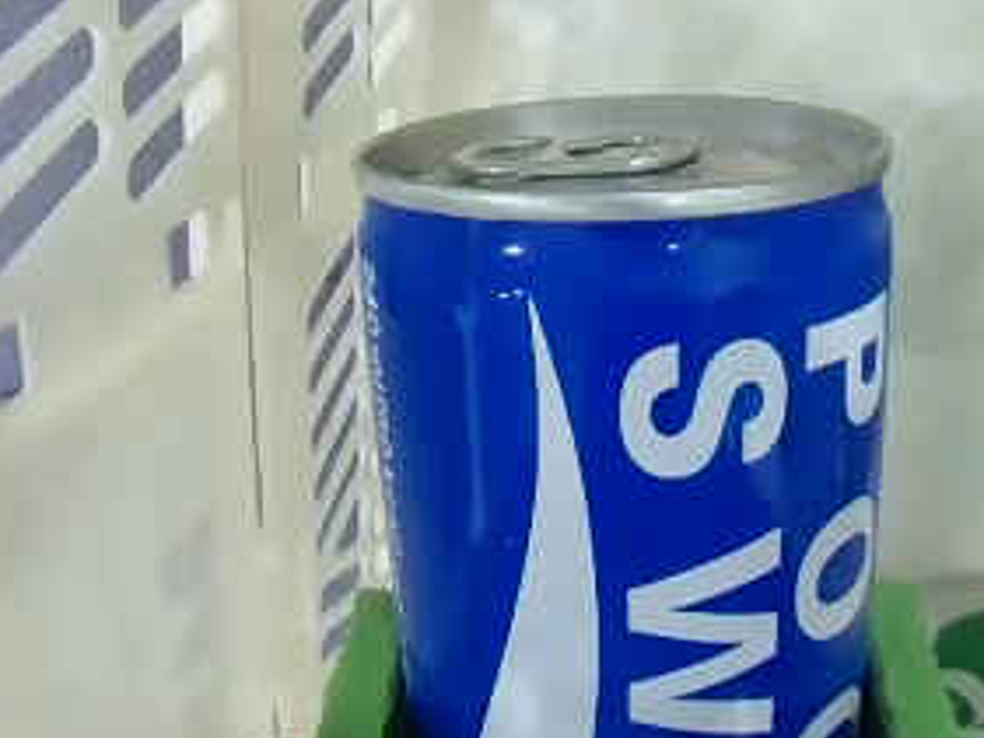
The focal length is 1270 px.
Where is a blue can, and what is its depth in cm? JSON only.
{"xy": [628, 292], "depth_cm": 10.0}
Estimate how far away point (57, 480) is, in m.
0.146
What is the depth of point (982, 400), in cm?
26.5
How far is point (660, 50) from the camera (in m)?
0.258
